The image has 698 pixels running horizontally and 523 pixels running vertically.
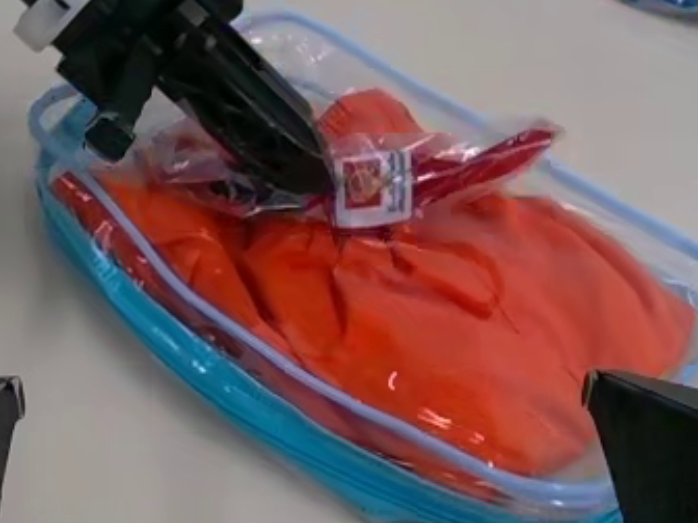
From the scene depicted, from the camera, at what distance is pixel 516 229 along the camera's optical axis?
317 mm

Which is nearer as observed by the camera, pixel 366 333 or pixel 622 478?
pixel 622 478

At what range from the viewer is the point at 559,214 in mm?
332

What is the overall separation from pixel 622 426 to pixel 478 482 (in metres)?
0.13

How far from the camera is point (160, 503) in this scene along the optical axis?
0.24m

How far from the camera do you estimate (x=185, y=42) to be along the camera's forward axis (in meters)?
0.24

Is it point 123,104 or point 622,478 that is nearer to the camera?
point 622,478

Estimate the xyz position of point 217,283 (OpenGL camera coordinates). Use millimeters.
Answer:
(-43, -7, -263)

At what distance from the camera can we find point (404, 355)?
25.2cm

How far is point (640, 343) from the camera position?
0.971 feet

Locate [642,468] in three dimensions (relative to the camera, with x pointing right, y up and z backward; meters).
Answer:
(0.032, -0.023, -0.090)

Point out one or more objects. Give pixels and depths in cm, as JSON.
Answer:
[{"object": "orange cloth", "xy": [451, 301], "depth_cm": 27.9}]

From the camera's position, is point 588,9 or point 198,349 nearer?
point 198,349

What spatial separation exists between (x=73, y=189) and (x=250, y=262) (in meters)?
0.06

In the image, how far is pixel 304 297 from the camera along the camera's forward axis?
27.1 cm

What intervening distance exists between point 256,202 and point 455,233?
0.07m

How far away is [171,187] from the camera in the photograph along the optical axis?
0.30 meters

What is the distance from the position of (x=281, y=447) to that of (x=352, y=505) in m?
0.04
